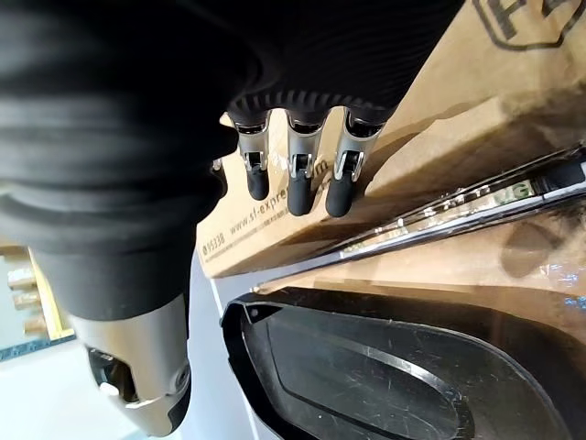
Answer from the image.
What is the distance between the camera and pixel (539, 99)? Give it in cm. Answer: 9.3 centimeters
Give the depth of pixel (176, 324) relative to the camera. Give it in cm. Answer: 7.4 centimeters
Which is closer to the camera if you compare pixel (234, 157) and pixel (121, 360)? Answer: Pixel (121, 360)
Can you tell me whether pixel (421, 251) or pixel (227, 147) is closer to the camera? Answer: Pixel (227, 147)
